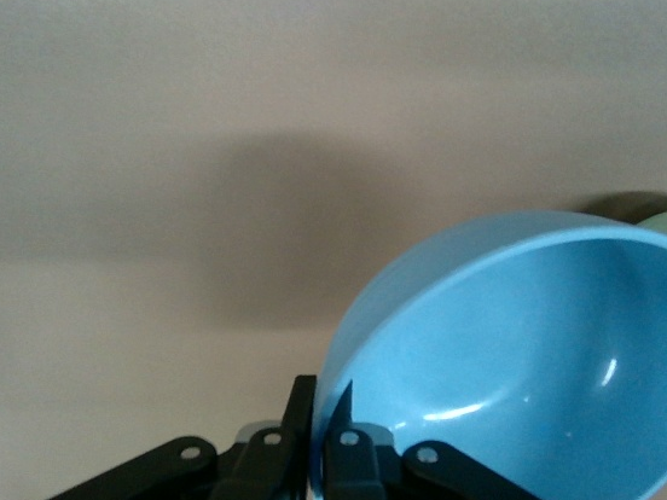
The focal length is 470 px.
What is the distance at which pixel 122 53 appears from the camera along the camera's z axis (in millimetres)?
245

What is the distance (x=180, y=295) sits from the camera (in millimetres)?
321

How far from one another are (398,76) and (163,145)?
0.138 metres

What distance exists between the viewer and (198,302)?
32.4 cm

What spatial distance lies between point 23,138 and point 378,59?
20.2 cm

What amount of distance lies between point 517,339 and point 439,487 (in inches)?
3.87

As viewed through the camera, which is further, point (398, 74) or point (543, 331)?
point (398, 74)

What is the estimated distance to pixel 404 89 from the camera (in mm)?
254

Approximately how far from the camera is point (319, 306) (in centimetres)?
32.7

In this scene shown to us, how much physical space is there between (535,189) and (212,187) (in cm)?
19.8

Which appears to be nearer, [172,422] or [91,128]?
[91,128]

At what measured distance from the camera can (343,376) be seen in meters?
0.120

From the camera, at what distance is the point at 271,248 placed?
0.996 ft

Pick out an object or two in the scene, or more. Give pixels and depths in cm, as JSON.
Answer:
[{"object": "blue bowl", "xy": [541, 358], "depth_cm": 18.3}]

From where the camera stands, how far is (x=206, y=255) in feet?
1.003

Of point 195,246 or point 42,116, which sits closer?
point 42,116

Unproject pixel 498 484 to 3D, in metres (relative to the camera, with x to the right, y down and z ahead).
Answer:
(0.035, 0.050, 0.099)

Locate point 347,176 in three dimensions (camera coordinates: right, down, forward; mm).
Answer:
(8, -44, 280)
